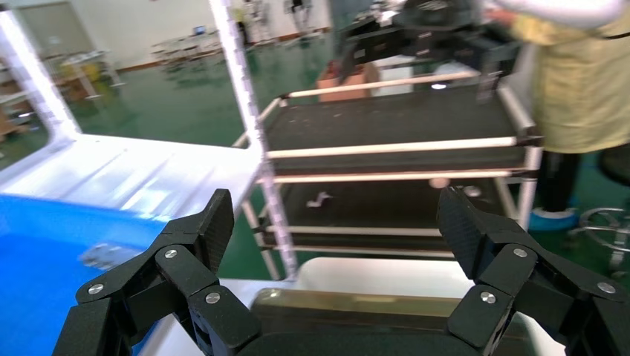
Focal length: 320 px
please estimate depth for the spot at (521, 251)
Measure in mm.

103 mm.

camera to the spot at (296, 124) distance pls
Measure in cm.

140.3 cm.

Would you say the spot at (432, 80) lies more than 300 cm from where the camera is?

No.

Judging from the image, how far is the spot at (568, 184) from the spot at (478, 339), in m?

1.790 m.

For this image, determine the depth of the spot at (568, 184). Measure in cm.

146.6 cm.

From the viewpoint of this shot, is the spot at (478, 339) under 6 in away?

Yes.

